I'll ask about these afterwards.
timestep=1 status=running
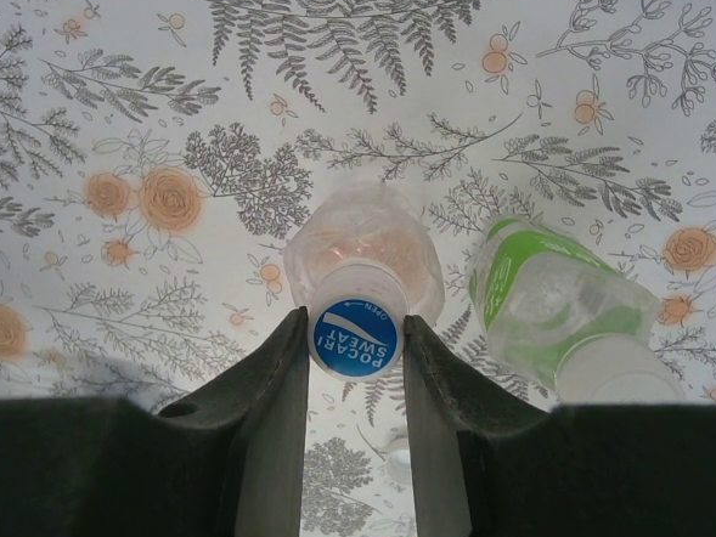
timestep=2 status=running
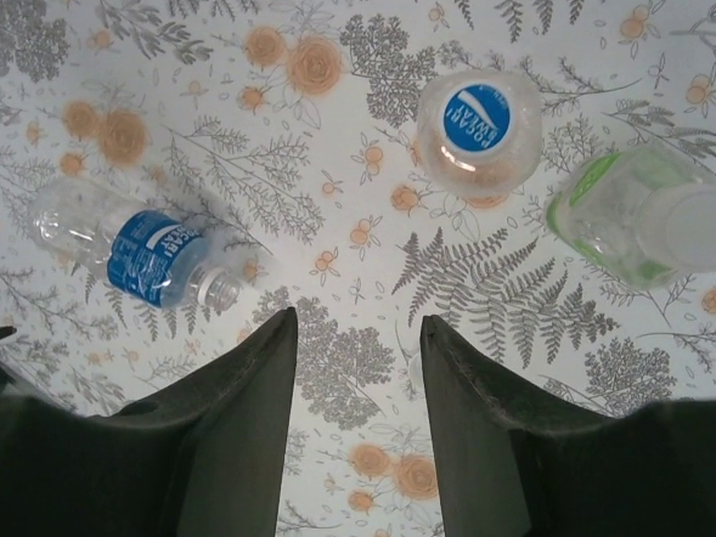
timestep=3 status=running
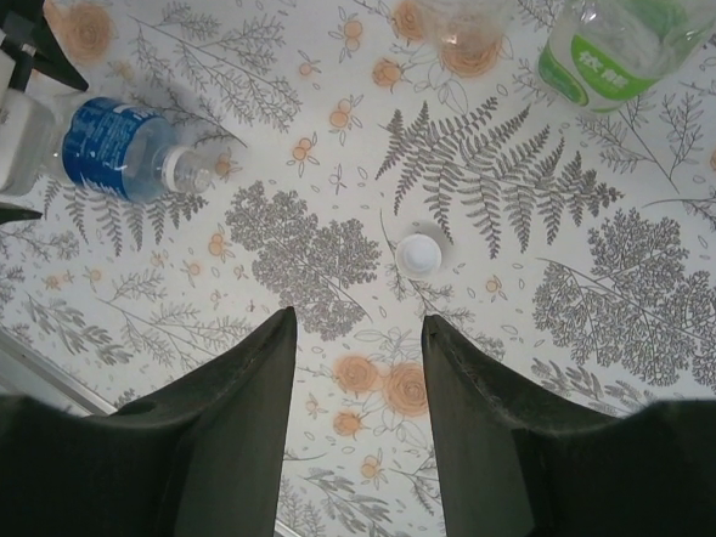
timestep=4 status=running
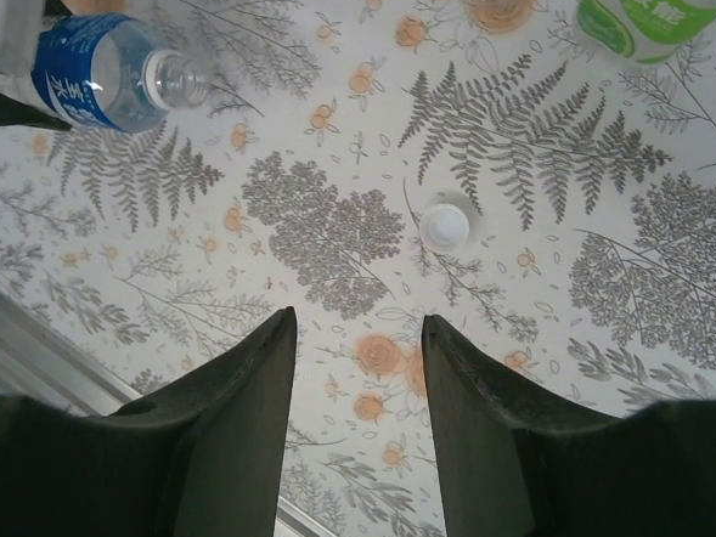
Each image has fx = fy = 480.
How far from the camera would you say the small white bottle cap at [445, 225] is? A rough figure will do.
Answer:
302 mm
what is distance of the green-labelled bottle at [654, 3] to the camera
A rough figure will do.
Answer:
193 mm
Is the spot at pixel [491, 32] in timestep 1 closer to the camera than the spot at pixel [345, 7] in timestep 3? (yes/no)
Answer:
Yes
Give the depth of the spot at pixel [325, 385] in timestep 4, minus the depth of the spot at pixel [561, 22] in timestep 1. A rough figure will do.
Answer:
94 mm
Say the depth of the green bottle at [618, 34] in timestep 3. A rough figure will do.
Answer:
195 mm
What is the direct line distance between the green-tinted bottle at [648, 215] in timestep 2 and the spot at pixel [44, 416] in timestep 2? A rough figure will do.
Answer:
197 mm
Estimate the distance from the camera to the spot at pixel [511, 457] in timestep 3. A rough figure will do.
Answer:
59 mm
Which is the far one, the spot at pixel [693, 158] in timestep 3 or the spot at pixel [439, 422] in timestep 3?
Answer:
The spot at pixel [693, 158] in timestep 3
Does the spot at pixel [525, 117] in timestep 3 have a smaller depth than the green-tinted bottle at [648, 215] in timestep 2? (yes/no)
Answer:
No
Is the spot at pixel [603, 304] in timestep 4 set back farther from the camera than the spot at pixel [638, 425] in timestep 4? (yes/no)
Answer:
Yes
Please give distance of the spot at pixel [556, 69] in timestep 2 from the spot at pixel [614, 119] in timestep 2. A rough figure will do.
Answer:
50 mm
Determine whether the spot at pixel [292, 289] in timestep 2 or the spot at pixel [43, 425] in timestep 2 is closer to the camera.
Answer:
The spot at pixel [43, 425] in timestep 2
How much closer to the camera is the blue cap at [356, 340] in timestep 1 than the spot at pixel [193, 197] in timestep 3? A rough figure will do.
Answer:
230 mm
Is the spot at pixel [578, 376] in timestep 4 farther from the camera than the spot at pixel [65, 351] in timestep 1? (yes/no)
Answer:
No
